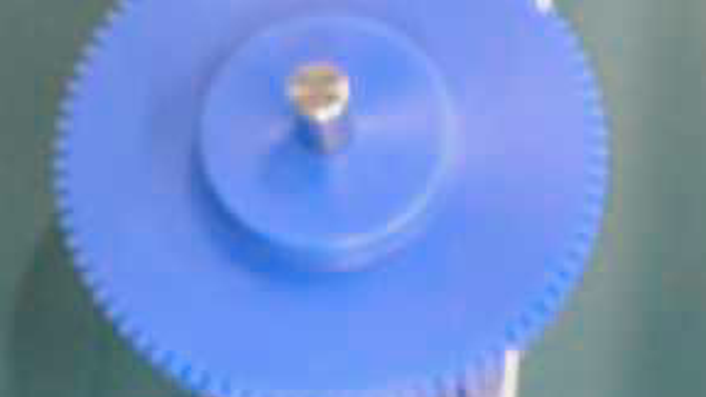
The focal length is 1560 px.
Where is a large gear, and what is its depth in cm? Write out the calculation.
Location: (307, 268)
Endpoints: (87, 49), (567, 289)
Size in pixels = √((567 − 87)² + (289 − 49)²) = 537 px
True size ≈ 11.2 cm
Depth = focal length × true size / size in pixels = 1560 × 11.2 / 537 = 32.5 cm
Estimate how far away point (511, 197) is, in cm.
32.5
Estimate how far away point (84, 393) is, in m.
0.371
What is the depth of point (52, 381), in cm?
37.2
